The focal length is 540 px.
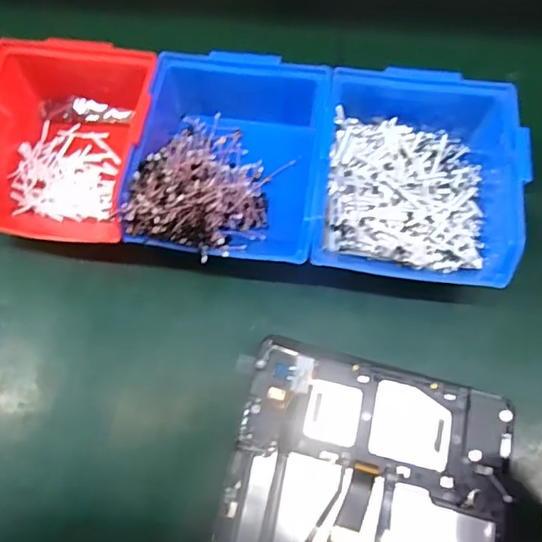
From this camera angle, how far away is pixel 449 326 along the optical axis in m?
0.363

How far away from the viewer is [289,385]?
32.8 centimetres

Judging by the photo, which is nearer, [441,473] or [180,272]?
[441,473]

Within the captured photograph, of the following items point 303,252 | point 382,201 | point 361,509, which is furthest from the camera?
point 382,201

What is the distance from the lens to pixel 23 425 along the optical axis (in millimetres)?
339

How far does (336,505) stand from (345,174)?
211 mm

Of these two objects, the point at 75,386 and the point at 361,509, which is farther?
the point at 75,386

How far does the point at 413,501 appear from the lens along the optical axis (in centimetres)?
31.0

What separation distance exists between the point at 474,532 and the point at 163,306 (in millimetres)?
229

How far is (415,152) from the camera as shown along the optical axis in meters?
0.382

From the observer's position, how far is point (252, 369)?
0.332 meters

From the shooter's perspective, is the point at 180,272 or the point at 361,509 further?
the point at 180,272

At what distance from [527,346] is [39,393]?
0.316 metres

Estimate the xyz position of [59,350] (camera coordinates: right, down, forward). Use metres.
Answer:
(-0.143, 0.053, 0.357)

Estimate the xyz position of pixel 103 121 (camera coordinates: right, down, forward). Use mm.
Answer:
(-132, -117, 409)

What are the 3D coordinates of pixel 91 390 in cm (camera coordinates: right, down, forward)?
(-11.9, 7.9, 35.4)

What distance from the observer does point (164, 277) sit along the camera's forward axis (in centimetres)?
37.7

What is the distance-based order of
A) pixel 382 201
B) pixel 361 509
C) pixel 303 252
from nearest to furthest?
pixel 361 509 → pixel 303 252 → pixel 382 201

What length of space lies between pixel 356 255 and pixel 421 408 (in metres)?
0.104

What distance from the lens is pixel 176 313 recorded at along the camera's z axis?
0.372 meters

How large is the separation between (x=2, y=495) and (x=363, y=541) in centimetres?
21.6

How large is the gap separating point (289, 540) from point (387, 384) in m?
0.103

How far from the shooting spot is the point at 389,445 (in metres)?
0.319
